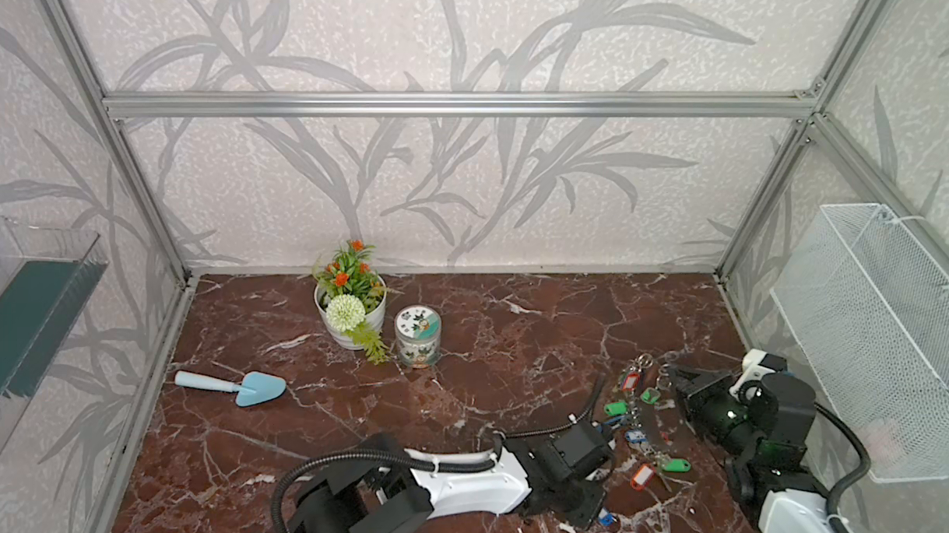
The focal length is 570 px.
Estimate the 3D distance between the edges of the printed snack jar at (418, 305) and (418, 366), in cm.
11.3
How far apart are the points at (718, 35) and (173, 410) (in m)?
1.114
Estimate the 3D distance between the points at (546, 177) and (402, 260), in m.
0.360
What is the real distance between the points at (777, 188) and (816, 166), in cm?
8.1
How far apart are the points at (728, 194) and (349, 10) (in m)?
0.802
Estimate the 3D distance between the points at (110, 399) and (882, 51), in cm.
138.3
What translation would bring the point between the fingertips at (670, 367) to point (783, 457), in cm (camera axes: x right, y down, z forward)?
4.5, 8.7, -20.2
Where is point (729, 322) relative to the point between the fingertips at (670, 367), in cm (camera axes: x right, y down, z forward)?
24.9, -6.7, 30.6
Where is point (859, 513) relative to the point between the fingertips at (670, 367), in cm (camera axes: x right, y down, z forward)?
32.1, 23.5, 5.0
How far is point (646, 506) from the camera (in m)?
0.914
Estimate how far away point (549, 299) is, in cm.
119.9
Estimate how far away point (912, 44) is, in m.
0.811
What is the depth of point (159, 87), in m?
0.963
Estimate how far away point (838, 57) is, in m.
0.908
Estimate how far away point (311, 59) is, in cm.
93.2
